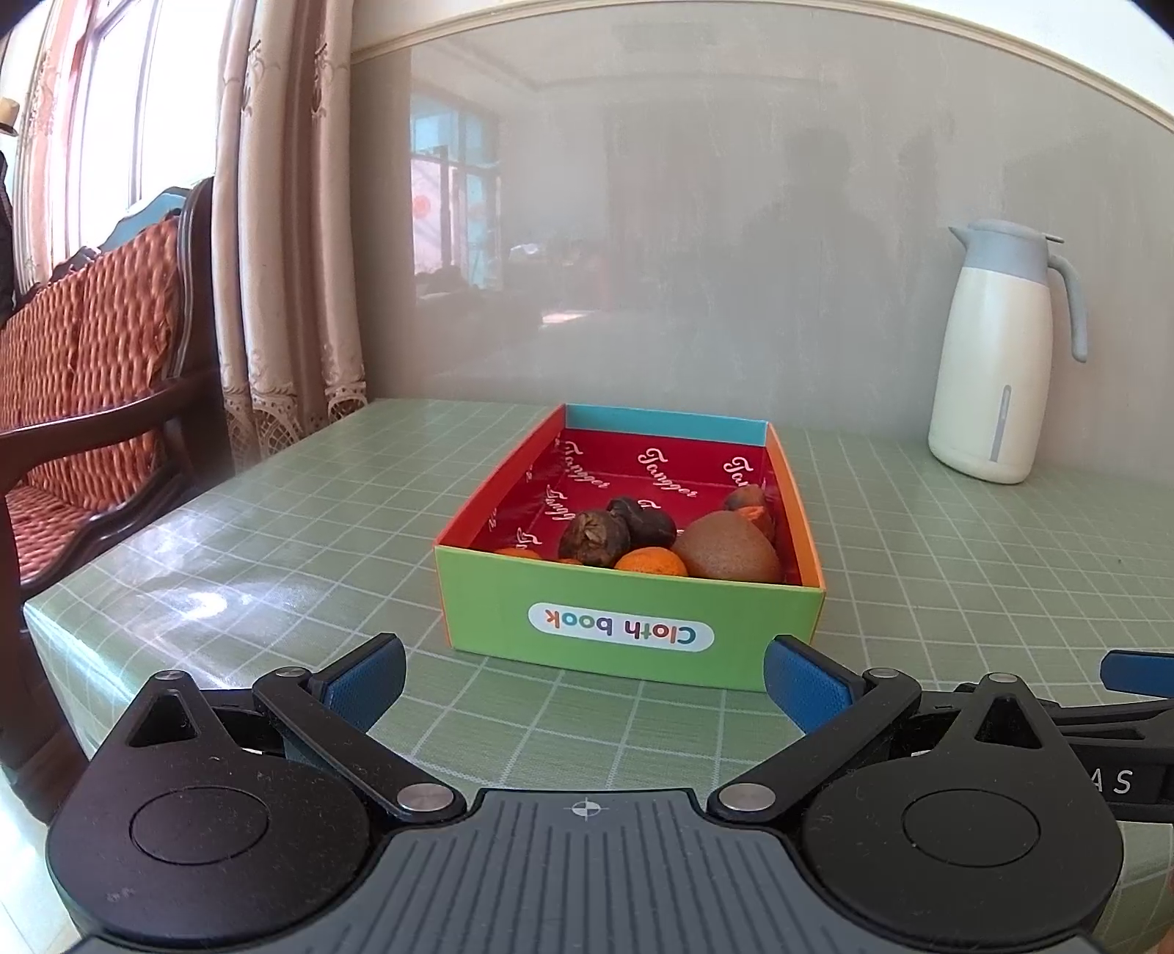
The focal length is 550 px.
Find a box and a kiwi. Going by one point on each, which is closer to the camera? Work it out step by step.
Box: at (532, 610), depth ≈ 23.1 cm
Kiwi: at (719, 544), depth ≈ 27.2 cm
Depths: 23.1 < 27.2
Closer to the camera: box
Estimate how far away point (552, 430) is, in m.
0.407
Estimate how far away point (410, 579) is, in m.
0.310
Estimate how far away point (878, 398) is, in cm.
57.7
